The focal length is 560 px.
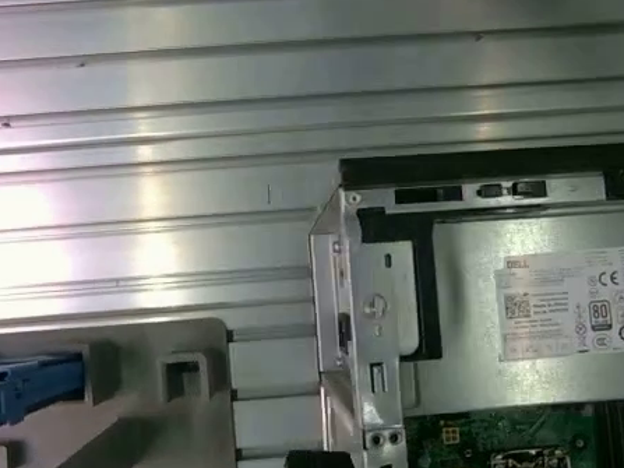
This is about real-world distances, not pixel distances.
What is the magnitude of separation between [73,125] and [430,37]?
0.851ft

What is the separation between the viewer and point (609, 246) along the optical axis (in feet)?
0.762

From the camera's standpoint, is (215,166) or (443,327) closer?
(443,327)

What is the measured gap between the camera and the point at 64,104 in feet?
1.251

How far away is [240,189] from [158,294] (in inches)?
3.59

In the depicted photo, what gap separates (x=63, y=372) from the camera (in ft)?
0.958

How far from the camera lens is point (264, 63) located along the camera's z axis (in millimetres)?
395

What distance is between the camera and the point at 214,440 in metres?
0.357

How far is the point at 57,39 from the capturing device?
1.268ft

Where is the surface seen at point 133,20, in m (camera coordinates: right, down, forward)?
(-0.127, -0.151, 0.392)

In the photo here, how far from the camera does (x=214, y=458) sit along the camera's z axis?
355 mm

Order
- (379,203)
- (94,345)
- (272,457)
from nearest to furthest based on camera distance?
(379,203) → (94,345) → (272,457)

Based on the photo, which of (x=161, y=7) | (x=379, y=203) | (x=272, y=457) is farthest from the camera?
(x=161, y=7)

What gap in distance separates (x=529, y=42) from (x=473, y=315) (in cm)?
26.8

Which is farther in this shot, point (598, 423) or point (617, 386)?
point (598, 423)

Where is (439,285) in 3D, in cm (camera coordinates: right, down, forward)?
(5.1, 2.1, 22.4)

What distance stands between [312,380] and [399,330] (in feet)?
0.577

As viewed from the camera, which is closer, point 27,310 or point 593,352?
point 593,352

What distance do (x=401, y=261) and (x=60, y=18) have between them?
320mm

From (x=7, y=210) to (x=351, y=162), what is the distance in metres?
0.273

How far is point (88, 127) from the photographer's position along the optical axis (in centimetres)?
38.0

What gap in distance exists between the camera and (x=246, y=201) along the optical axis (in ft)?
1.253

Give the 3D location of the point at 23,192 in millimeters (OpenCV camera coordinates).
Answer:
(-200, -29, 372)
